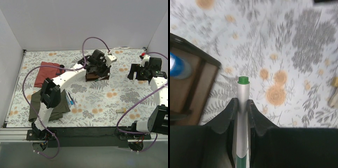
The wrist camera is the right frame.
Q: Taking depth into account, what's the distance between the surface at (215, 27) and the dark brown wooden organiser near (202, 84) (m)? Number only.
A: 0.136
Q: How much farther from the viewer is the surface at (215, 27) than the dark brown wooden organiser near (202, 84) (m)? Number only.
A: 0.051
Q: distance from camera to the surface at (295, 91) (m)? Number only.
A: 0.324
